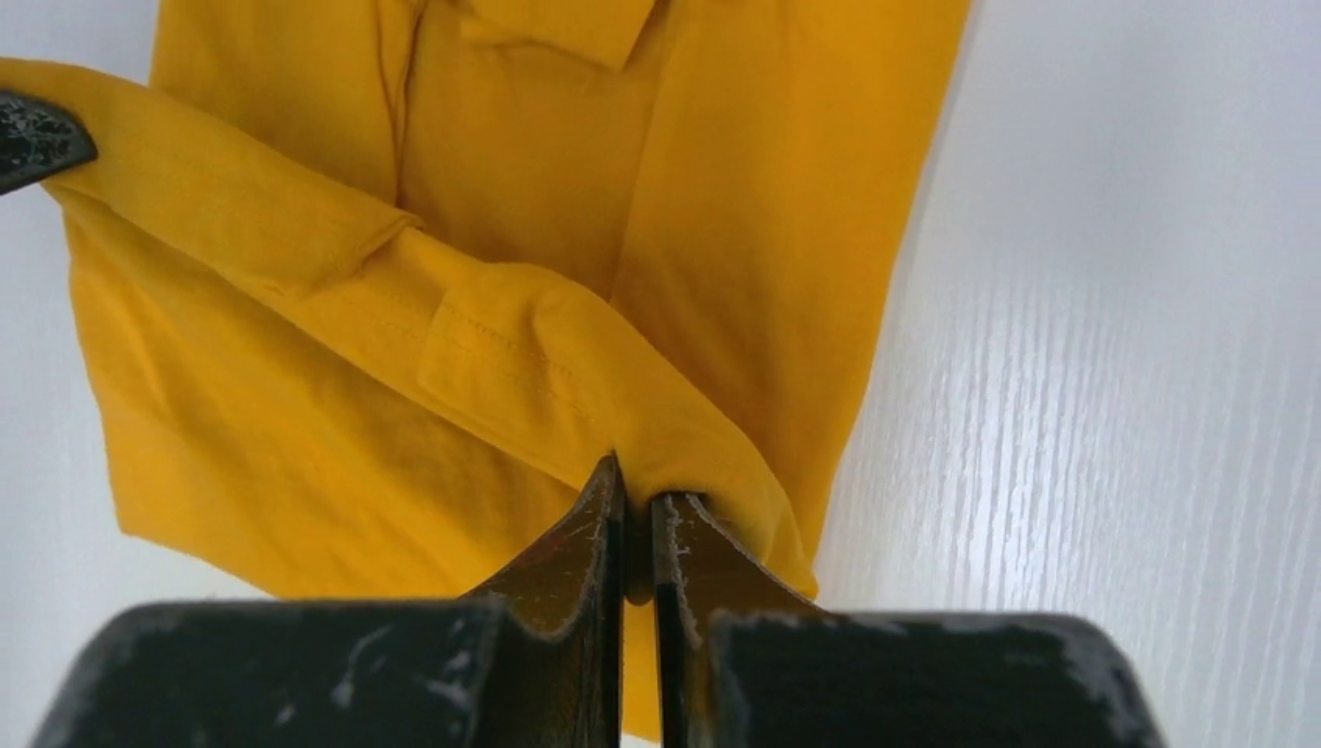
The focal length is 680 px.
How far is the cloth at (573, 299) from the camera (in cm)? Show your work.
Actual size ≈ 24.8 cm
Endpoints: (73, 299), (882, 299)
Size in the image = 882 - 73 = 809 px
Distance from the camera = focal length · actual size / size in the image = 680 · 24.8 / 809 = 20.8 cm
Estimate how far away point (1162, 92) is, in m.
0.165
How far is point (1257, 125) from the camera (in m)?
0.160
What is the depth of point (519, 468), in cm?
18.6
